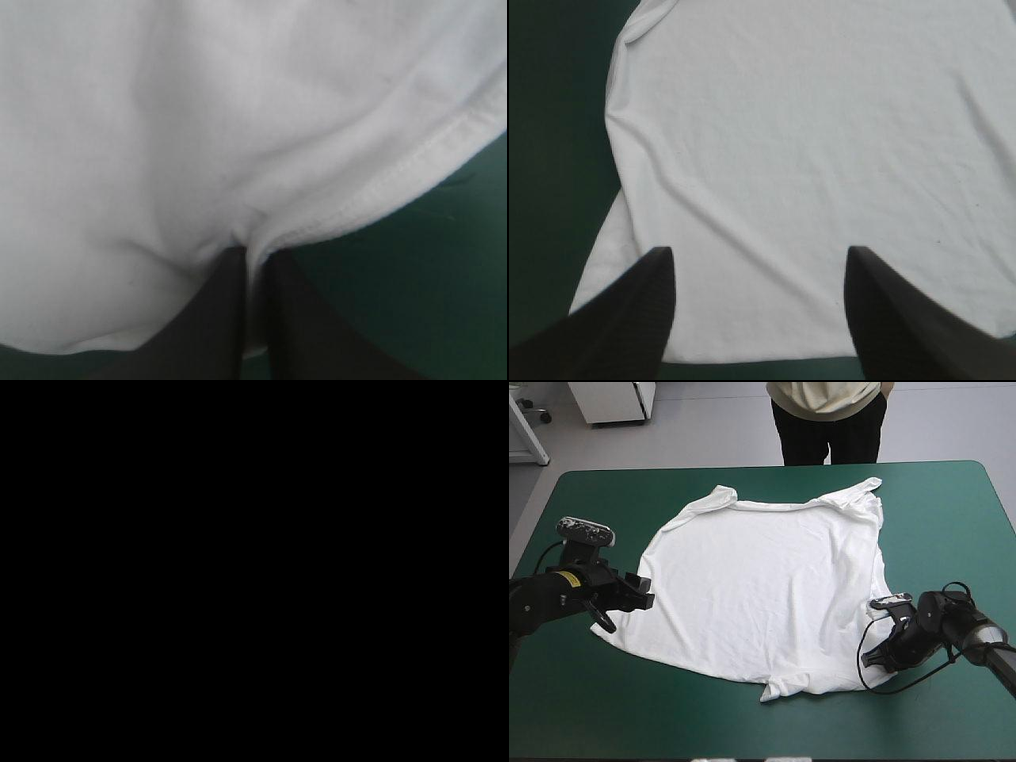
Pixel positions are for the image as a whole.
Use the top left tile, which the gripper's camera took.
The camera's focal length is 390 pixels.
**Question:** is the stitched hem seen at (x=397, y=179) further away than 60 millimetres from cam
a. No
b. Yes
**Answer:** b

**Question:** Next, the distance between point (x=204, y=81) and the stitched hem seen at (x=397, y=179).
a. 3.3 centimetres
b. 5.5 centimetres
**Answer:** b

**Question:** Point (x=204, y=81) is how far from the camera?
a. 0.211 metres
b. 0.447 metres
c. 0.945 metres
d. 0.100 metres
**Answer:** d

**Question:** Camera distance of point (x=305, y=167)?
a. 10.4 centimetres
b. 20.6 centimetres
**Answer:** a

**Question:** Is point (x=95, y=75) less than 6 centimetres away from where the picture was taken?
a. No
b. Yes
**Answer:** a

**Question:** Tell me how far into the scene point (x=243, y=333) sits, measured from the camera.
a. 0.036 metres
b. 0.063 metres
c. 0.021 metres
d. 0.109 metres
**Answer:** d

